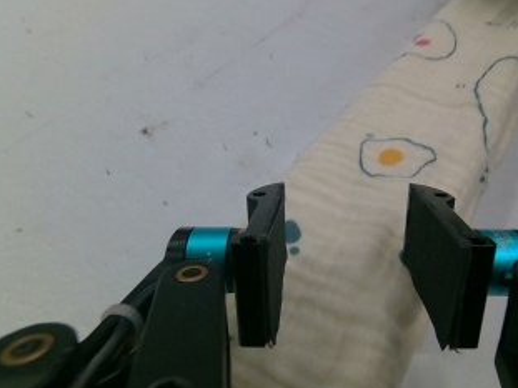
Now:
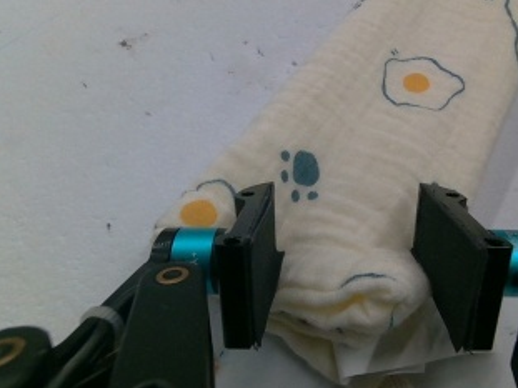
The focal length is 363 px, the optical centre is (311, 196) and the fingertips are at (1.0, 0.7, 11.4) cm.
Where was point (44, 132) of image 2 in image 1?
[69, 219]
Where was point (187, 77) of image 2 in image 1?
[202, 167]
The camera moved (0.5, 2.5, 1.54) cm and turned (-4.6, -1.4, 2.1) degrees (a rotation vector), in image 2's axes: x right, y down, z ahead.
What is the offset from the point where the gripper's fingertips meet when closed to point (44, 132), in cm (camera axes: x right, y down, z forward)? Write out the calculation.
Same point in image 1: (69, 219)
Lens distortion: small
Corrected for the turn = (69, 219) rotated by (4.6, 1.4, -2.1) degrees = (83, 198)
Shift in y = 198 - 132 = 66 px
Pixels from centre = 198 - 196 = 2 px
Depth = (focal length * move down - pixels from centre * move ahead) / shift = (363 * 2.5 - 2 * 1.54) / 66 = (907.5 - 3.08) / 66 = 904.42 / 66 = 13.7 cm
Right of the camera = (x - centre x) * depth / focal length = (44 - 311) * 13.7 / 363 = -10.1 cm
Down from the camera = (y - centre y) * depth / focal length = (132 - 196) * 13.7 / 363 = -2.4 cm
Offset = (right, down, depth) - fingertips = (-10.1, -2.4, 13.7) - (1.0, 0.7, 11.4) = (-11.1, -3.1, 2.3) cm
If I closed now, would that point be between the fingertips? no
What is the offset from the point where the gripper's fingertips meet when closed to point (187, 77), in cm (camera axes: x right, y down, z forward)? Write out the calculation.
Same point in image 1: (202, 167)
Lens distortion: small
Corrected for the turn = (202, 167) rotated by (4.6, 1.4, -2.1) degrees = (209, 142)
Shift in y = 142 - 77 = 65 px
Pixels from centre = 142 - 196 = -54 px
Depth = (focal length * move down - pixels from centre * move ahead) / shift = (363 * 2.5 - (-54) * 1.54) / 65 = (907.5 - (-83.16)) / 65 = 990.66 / 65 = 15.2 cm
Right of the camera = (x - centre x) * depth / focal length = (187 - 311) * 15.2 / 363 = -5.2 cm
Down from the camera = (y - centre y) * depth / focal length = (77 - 196) * 15.2 / 363 = -5.0 cm
Offset = (right, down, depth) - fingertips = (-5.2, -5.0, 15.2) - (1.0, 0.7, 11.4) = (-6.2, -5.7, 3.8) cm
If I closed now, would that point be between the fingertips? no
